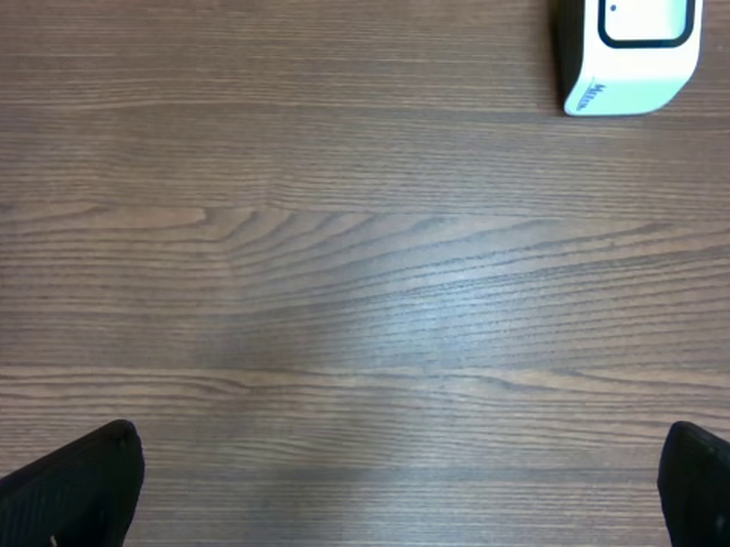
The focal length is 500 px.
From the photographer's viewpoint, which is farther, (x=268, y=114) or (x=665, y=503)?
(x=268, y=114)

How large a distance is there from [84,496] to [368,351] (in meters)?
0.298

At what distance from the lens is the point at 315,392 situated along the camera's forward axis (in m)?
0.369

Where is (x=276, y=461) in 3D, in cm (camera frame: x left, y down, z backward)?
(6.4, 13.6, -36.1)

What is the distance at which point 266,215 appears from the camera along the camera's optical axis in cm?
39.0

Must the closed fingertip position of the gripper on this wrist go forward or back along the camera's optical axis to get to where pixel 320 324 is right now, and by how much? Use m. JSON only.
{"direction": "forward", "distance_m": 0.282}

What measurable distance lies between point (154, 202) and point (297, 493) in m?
0.244

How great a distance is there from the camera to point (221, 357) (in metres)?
0.373

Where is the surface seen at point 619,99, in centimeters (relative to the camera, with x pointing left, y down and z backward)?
(-20.3, -13.9, -38.0)

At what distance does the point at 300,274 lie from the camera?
383 millimetres

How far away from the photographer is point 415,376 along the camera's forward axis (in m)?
0.371

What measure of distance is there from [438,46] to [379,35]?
0.051 m

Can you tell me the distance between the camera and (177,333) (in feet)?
1.234

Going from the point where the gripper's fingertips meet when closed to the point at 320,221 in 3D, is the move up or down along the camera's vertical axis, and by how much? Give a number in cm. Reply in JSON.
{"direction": "up", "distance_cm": 7.5}

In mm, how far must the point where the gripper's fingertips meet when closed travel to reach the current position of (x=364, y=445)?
283

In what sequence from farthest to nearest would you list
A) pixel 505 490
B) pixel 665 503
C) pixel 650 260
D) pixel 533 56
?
pixel 533 56
pixel 650 260
pixel 505 490
pixel 665 503

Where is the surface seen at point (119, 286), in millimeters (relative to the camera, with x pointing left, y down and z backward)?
(184, 10, -381)

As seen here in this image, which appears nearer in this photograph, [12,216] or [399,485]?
[399,485]

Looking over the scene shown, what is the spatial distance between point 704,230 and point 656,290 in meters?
0.069

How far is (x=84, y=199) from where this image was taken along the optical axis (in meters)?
0.392

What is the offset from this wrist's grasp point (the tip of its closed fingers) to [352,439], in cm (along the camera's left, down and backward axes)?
(1.4, 8.8, -26.8)

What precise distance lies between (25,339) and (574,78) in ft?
1.497

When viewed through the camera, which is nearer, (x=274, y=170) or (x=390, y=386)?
(x=390, y=386)

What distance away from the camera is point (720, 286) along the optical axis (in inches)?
15.06

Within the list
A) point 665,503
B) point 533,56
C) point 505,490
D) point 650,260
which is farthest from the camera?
point 533,56

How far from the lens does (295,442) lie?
0.363 metres

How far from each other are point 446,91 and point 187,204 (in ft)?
0.747
